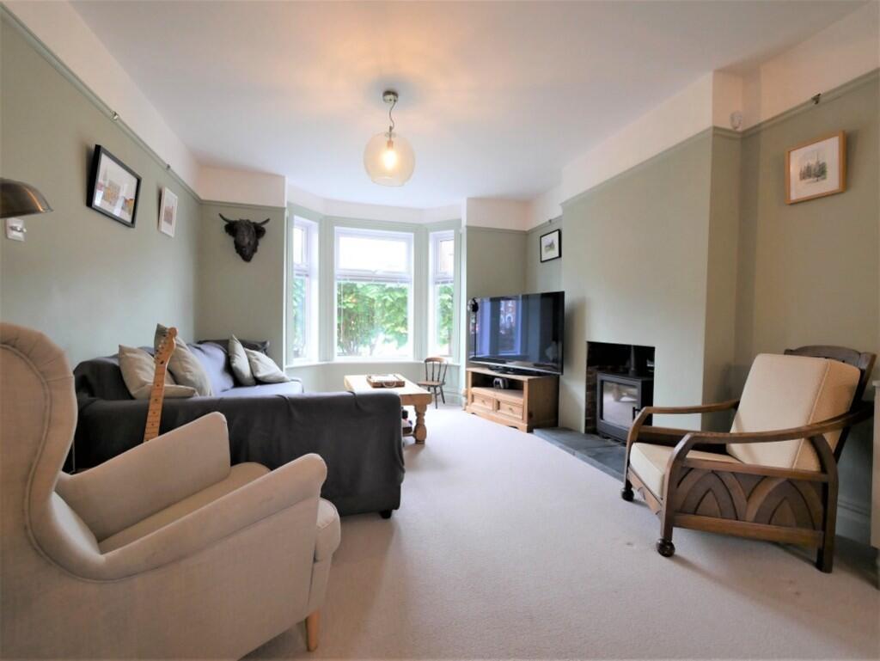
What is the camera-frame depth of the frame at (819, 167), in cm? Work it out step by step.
Edge pixels: (843, 131), (785, 202)
Physical size across the line of sight ~ 47.2 cm
Apparent size = sqrt((843 - 785)**2 + (202 - 131)**2) = 92 px
Focal length ~ 360 px
Depth = focal length * physical size / apparent size = 360 * 47.2 / 92 = 184.7 cm
